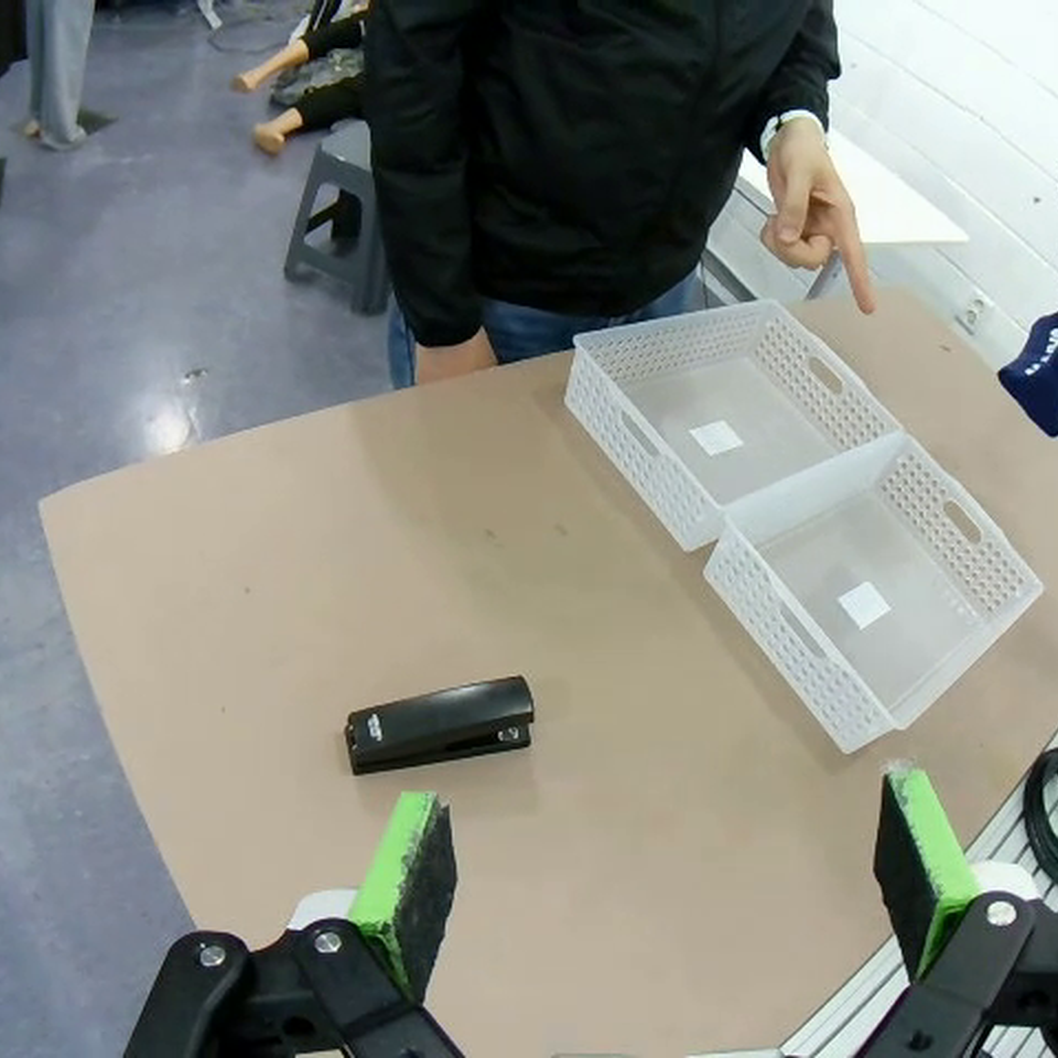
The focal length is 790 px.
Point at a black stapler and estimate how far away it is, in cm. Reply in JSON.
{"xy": [483, 717], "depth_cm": 47.2}
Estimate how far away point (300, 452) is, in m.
0.588
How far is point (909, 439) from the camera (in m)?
0.767
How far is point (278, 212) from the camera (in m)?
2.145
